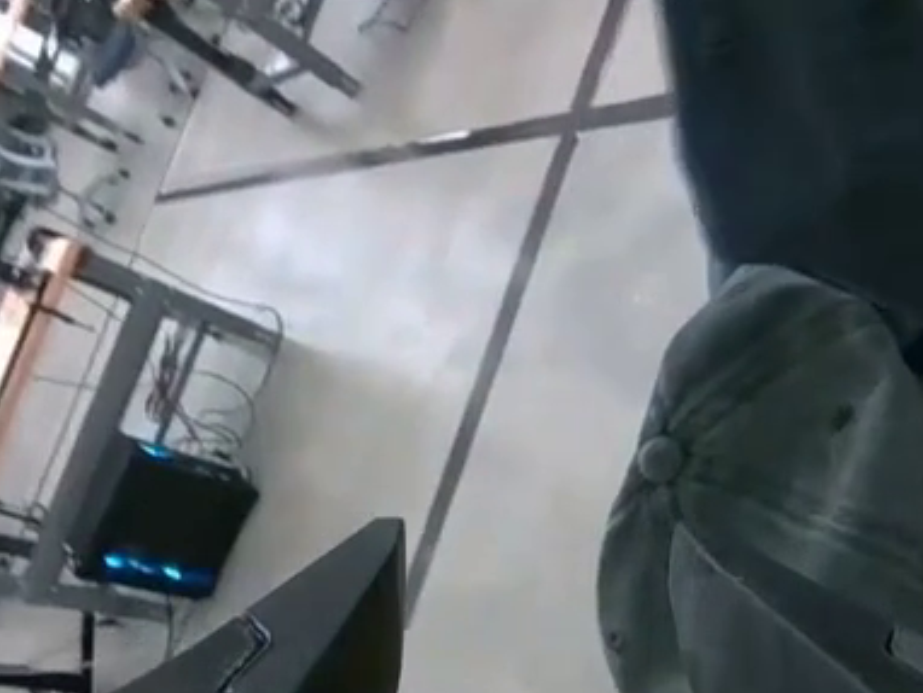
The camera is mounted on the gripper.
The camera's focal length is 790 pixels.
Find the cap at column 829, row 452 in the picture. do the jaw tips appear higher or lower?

Lower.

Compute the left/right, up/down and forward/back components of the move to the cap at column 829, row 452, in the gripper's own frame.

109 mm right, then 39 mm down, then 145 mm forward.

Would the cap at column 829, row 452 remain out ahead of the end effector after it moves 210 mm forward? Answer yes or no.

No.

